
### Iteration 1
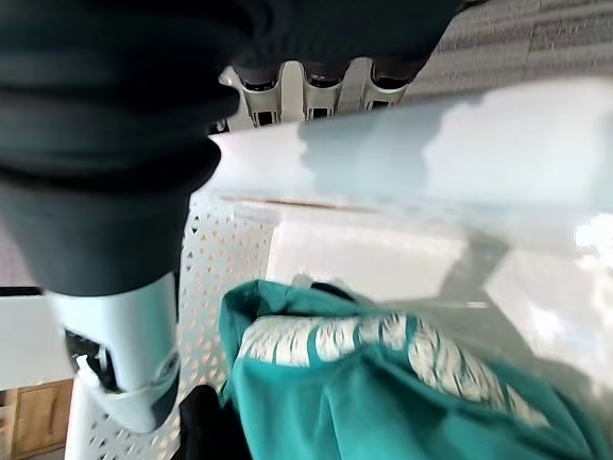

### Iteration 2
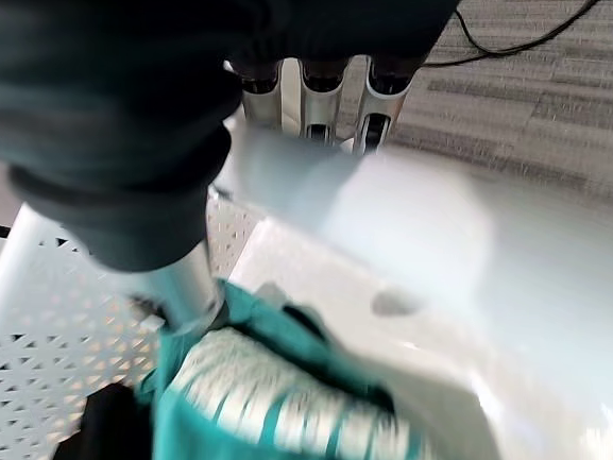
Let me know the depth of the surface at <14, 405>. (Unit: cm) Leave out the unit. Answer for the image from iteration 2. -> 15
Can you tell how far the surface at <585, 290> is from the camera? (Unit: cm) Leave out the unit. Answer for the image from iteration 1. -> 13
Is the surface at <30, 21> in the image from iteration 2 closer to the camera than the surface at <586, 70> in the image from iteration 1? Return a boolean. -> True
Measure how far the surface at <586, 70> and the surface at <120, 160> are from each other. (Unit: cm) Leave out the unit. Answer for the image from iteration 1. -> 61
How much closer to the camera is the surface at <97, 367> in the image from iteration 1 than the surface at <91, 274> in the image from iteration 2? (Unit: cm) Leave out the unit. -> 9
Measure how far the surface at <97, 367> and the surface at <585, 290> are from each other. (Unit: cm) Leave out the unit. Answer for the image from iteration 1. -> 16
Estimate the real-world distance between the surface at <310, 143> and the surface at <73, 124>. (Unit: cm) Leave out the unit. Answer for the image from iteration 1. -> 8
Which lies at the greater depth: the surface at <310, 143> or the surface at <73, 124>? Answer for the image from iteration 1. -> surface at <310, 143>
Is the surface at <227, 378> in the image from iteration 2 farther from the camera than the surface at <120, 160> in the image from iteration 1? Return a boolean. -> True
